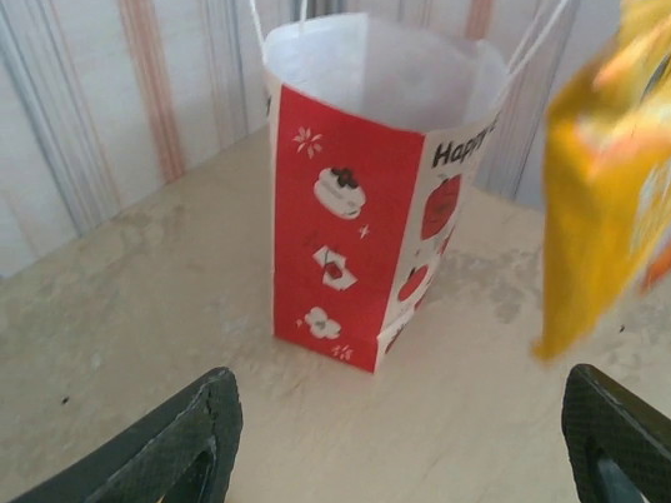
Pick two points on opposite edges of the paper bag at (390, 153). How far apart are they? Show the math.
Actual span: about 32.4 cm
Opposite edges: (365, 370), (406, 27)
Span in the image = sqrt((406 - 365)^2 + (370 - 27)^2) = 345 px
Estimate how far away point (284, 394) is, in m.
0.439
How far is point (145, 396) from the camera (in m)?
0.423
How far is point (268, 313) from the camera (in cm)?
50.5
